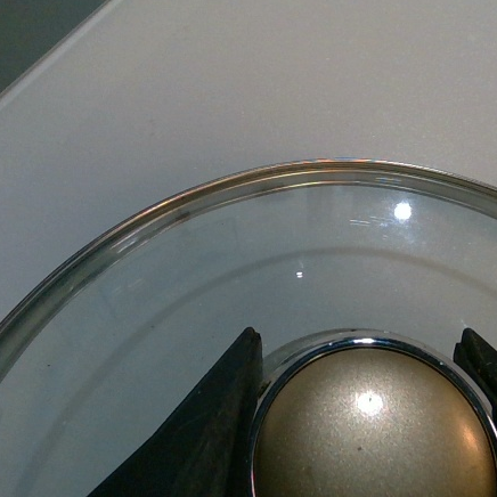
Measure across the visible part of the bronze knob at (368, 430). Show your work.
Real size ≈ 4.0 cm
Endpoints: (255, 430), (493, 430)
Size in the image = 493 − 255 = 238 px
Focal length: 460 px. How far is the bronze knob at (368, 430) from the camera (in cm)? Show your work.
Depth = focal length × real size ÷ size in the image = 460 × 4.0 ÷ 238 = 7.7 cm
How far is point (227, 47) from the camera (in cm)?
27.4
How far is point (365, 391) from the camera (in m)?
0.078
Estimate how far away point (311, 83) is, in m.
0.254
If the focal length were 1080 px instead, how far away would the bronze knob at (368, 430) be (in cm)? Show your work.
Depth = focal length × real size ÷ size in the image = 1080 × 4.0 ÷ 238 = 18.2 cm
